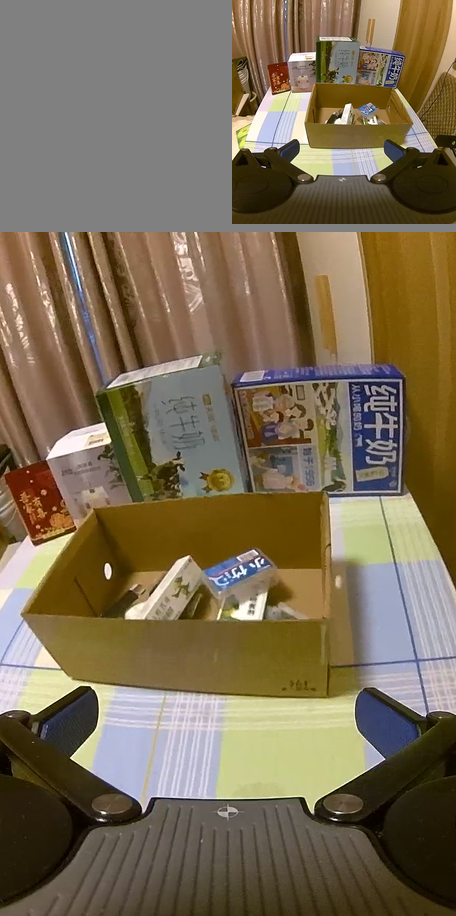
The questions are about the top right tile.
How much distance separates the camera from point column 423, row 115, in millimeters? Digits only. 953
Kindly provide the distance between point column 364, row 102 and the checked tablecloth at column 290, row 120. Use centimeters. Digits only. 32.5
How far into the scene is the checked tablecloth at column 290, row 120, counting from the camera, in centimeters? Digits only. 49.5
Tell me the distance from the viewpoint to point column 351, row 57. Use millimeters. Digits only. 563
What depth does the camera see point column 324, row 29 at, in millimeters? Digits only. 1155
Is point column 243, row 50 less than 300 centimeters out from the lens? Yes
